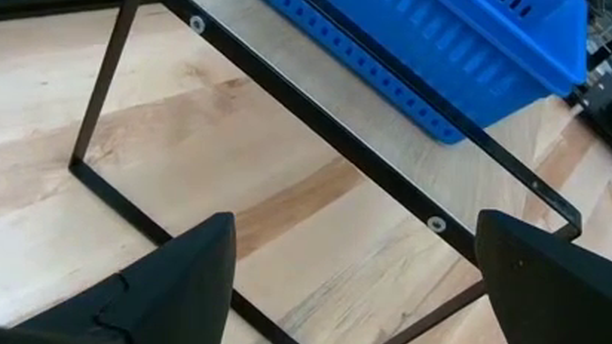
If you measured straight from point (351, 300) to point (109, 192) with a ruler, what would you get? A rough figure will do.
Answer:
17 cm
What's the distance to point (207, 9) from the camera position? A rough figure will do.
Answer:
20 cm
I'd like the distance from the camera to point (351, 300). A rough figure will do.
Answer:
33 cm
